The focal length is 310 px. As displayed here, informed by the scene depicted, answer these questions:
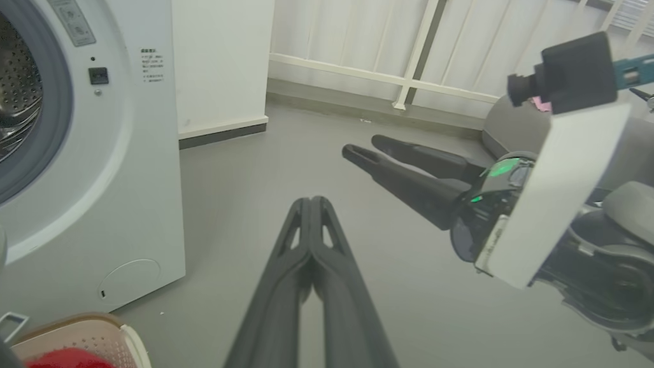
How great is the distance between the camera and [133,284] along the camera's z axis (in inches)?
23.52

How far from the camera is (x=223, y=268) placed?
76.8 centimetres

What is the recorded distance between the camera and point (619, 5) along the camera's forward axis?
60.96 inches

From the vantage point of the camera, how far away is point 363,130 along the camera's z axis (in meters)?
1.702

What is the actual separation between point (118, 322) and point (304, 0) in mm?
1828

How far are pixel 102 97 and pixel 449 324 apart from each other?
2.721ft

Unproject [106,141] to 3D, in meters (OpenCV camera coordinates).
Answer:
(-0.323, -0.062, 0.448)

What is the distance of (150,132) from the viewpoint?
1.545 ft

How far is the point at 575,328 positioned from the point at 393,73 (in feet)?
5.194

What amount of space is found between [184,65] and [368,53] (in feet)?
3.915

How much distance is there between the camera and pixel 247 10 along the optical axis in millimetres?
1112

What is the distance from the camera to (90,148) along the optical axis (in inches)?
17.28

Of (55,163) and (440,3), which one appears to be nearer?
(55,163)

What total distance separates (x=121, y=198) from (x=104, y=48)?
0.227 m

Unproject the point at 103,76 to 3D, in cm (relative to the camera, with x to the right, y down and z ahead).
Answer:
(-29.8, -14.3, 40.5)

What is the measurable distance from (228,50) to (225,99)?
0.184 m

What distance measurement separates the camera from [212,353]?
1.956ft

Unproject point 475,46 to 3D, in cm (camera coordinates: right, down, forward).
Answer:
(85.6, -80.0, 179.5)

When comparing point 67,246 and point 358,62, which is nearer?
point 67,246

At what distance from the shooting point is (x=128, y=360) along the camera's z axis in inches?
18.65

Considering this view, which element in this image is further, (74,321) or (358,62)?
(358,62)

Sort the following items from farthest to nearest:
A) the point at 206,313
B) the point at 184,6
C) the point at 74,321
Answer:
the point at 184,6 → the point at 206,313 → the point at 74,321

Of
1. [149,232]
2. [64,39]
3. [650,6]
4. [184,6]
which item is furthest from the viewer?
[650,6]
